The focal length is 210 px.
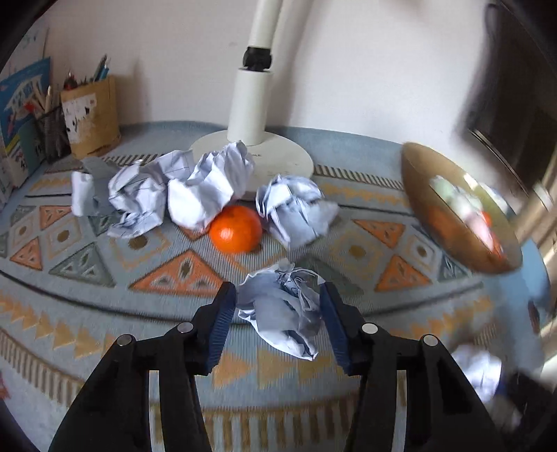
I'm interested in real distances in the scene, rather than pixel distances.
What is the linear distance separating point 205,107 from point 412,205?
1.107 feet

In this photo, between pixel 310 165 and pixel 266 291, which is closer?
pixel 266 291

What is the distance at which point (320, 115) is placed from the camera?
0.316 metres

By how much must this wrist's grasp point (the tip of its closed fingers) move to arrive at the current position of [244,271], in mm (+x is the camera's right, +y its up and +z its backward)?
(-24, 5, -31)

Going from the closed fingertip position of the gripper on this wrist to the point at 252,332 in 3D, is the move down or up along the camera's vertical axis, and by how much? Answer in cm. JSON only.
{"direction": "down", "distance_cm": 3.2}

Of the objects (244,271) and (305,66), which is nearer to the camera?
(244,271)

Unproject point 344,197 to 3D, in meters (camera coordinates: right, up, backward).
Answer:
(0.085, 0.043, -0.254)

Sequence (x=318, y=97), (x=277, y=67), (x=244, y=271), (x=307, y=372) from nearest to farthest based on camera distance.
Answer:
(x=307, y=372)
(x=244, y=271)
(x=277, y=67)
(x=318, y=97)

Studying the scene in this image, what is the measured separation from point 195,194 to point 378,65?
352mm

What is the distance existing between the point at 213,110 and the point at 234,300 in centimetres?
30.3

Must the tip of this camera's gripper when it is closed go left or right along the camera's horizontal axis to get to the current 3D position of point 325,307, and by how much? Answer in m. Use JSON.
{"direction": "right", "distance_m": 0.025}

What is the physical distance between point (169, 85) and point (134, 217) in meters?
0.245

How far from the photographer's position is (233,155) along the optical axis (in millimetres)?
143

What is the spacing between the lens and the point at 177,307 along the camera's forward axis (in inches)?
5.13

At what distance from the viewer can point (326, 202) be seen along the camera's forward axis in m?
0.160

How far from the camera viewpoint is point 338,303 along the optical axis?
93 millimetres

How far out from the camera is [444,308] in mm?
165

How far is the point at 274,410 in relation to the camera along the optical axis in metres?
0.096

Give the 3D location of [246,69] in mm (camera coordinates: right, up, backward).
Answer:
(-35, 192, -196)

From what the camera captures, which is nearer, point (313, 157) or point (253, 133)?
point (253, 133)

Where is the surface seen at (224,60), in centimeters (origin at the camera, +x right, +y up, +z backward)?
(-7.6, 25.1, -23.1)

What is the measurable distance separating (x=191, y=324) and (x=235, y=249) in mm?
85

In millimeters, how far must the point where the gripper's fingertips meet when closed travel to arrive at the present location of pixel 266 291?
13

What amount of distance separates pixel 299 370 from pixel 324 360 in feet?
0.062

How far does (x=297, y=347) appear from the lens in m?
0.101

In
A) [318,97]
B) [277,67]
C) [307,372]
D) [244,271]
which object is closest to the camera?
[307,372]

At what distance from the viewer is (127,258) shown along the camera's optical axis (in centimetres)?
14.4
